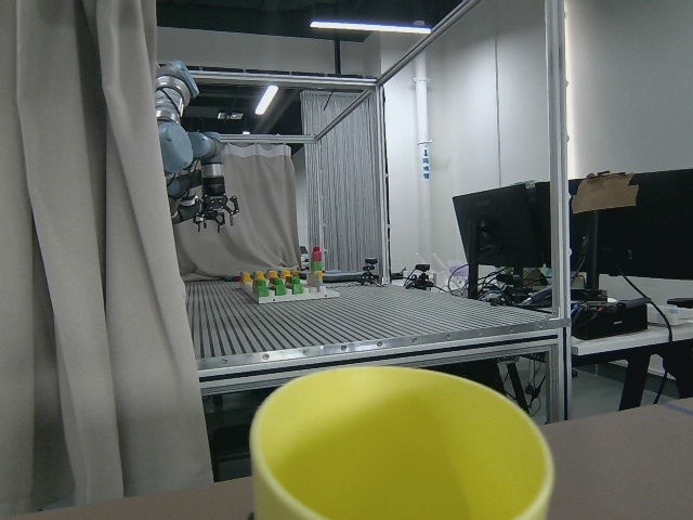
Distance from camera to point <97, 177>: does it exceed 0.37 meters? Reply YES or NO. YES
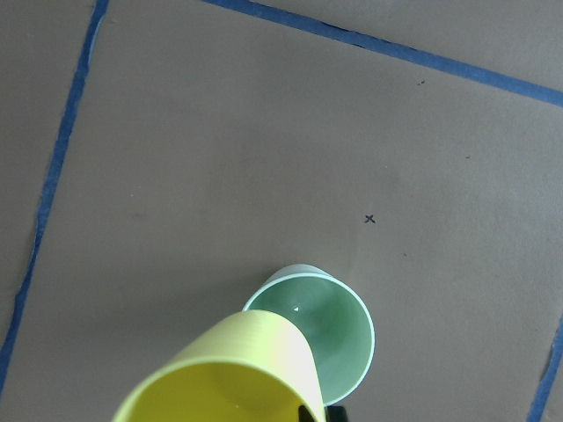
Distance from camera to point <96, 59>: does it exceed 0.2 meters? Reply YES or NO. YES
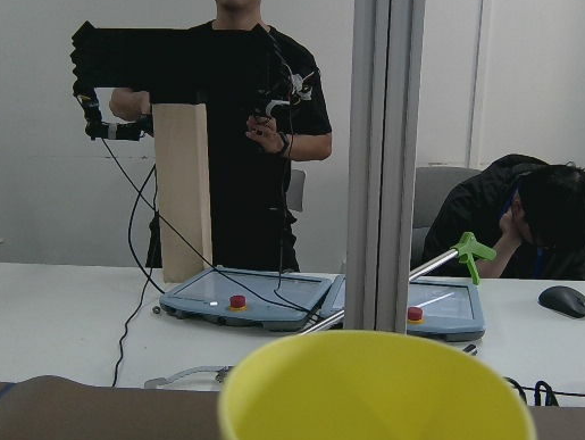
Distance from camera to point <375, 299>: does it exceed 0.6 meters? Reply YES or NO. NO
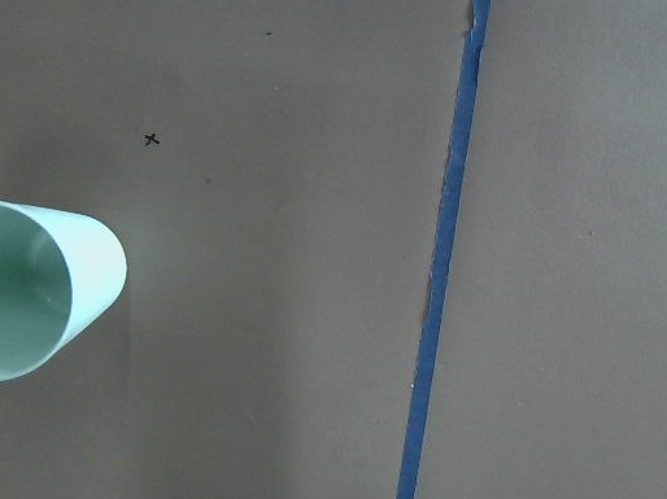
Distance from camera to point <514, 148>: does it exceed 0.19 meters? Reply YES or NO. YES
